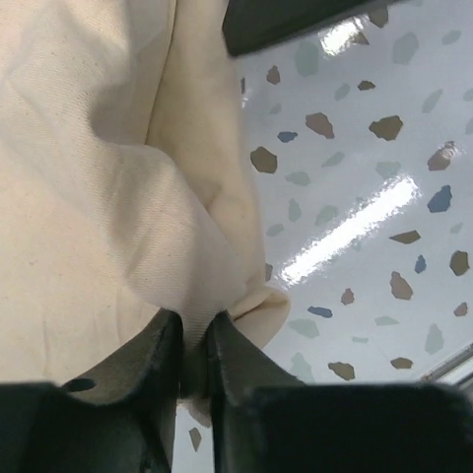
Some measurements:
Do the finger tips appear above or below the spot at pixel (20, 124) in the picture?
Below.
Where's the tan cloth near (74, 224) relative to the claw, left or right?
Left.
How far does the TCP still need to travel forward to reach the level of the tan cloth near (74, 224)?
4.5 cm.
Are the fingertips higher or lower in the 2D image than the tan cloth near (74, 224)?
Lower.
